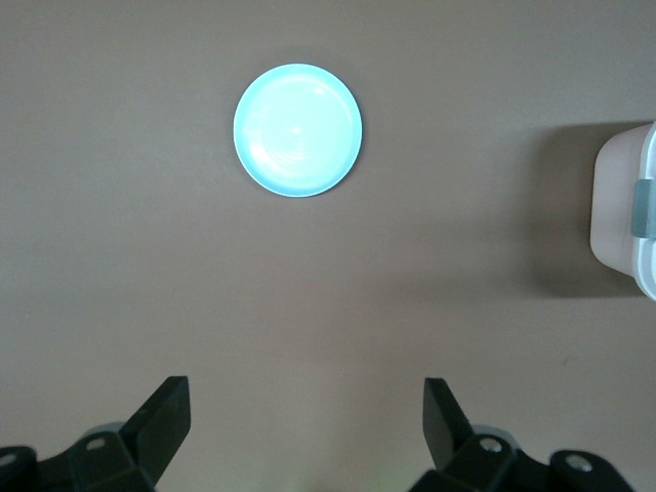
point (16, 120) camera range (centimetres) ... 59.9
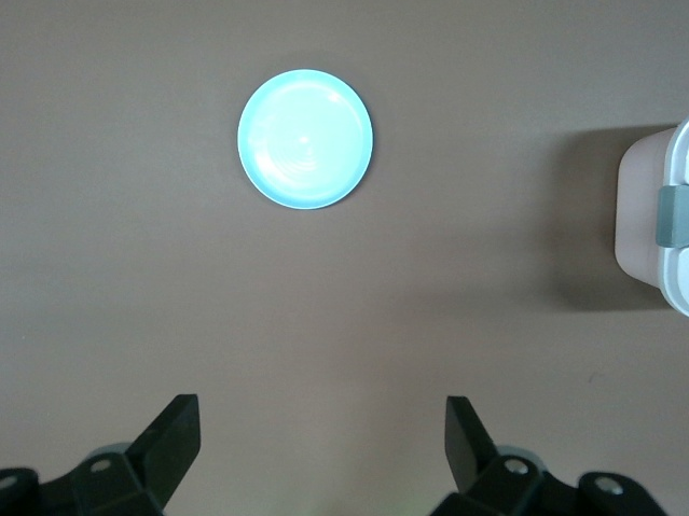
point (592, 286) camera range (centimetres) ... 59.8
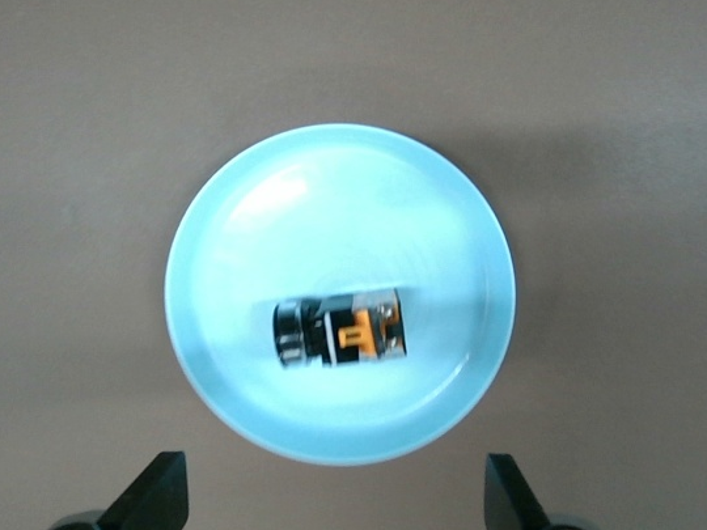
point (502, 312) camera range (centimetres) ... 27.0
